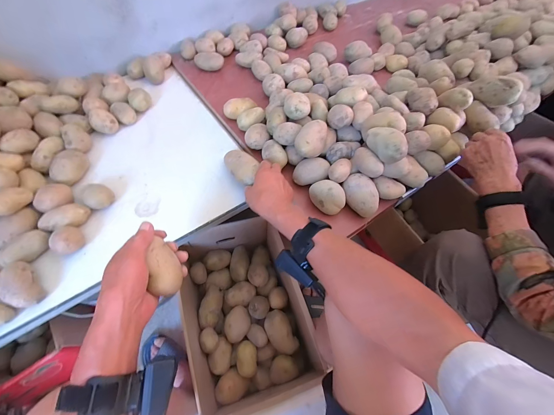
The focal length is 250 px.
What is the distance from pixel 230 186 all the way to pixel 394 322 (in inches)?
16.07

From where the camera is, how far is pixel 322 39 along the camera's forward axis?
37.06 inches

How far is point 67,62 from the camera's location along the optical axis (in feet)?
2.08

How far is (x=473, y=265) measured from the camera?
0.44 m

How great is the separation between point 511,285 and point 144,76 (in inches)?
37.63

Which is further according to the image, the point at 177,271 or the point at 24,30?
the point at 24,30

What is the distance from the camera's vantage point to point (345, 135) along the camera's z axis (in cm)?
59.4

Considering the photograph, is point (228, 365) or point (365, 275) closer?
point (365, 275)

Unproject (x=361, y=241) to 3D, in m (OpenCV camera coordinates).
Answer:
(0.294, 0.118, 0.876)

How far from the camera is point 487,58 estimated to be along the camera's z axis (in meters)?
0.69

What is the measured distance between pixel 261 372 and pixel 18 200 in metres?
0.65

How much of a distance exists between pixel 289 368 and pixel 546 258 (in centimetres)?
53.9

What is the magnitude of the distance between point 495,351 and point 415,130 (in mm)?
456

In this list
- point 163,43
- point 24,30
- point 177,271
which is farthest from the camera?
point 163,43

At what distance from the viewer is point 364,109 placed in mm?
570

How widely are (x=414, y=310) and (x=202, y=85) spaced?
29.15 inches

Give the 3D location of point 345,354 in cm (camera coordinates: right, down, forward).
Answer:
(9.4, 20.1, 34.5)

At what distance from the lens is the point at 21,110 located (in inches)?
21.79

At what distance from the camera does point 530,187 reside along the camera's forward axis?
609 millimetres

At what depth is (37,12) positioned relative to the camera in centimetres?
55.8

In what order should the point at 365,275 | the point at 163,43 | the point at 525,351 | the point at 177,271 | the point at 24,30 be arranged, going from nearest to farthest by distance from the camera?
the point at 365,275
the point at 177,271
the point at 525,351
the point at 24,30
the point at 163,43

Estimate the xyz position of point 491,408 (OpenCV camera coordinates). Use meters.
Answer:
(0.152, 0.143, 0.179)
